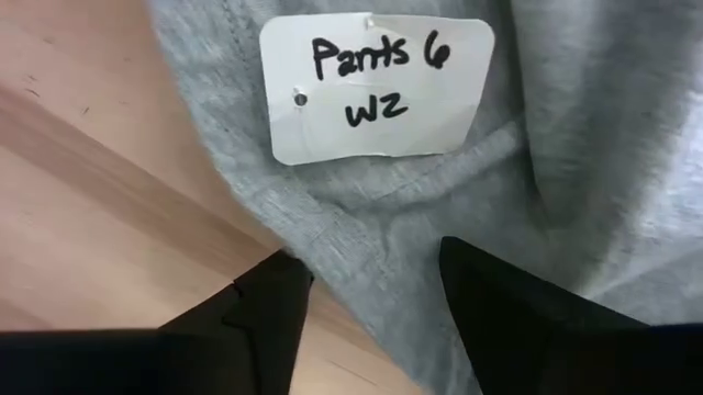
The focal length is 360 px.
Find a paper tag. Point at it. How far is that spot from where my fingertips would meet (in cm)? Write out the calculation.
Where the fingertips would meet: pixel (384, 257), depth ≈ 10.9 cm
Paper tag: pixel (375, 81), depth ≈ 9.1 cm
Ahead = object depth - fingertip depth = 9.1 - 10.9 = -1.8 cm
Right of the fingertips ≈ -0.4 cm
Down from the fingertips ≈ -4.8 cm
Straight-line distance = sqrt(ahead^2 + right^2 + down^2) = sqrt((-1.8)^2 + (-0.4)^2 + (-4.8)^2) = 5.1 cm
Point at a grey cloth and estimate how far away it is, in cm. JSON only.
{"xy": [441, 198], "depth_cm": 10.9}
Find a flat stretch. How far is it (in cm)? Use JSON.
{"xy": [378, 229], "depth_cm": 11.1}
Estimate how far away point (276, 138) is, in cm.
9.5
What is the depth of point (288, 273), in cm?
7.9
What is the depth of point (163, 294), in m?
0.120
